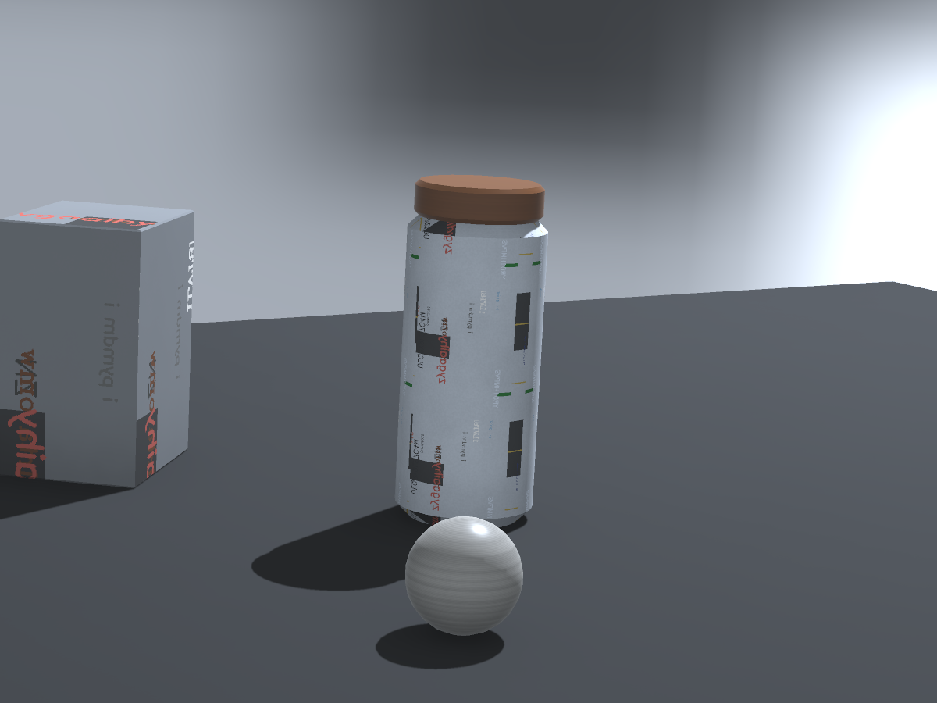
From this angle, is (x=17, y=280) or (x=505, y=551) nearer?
(x=505, y=551)

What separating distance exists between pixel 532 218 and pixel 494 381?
7.0cm

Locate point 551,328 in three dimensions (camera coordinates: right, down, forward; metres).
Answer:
(0.055, -0.015, 1.432)

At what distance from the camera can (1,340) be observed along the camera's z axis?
0.969m

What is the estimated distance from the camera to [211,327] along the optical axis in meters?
1.371

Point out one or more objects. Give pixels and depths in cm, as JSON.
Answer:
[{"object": "ball", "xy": [464, 576], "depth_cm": 76.8}]

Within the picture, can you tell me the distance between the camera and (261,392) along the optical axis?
1187 mm

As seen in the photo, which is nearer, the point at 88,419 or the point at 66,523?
the point at 66,523

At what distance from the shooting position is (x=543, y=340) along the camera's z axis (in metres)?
1.385

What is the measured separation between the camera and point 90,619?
30.97 inches

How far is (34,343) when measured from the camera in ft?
3.172

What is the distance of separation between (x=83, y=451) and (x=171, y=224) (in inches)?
4.36

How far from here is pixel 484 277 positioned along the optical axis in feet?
2.975

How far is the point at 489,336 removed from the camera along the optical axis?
91.2 cm

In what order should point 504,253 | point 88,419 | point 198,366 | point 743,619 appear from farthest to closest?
point 198,366 > point 88,419 > point 504,253 > point 743,619

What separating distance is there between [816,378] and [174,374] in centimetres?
45.3

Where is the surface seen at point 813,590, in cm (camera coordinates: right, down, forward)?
(13.7, 9.5, 86.9)

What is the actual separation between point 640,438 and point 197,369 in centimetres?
27.1
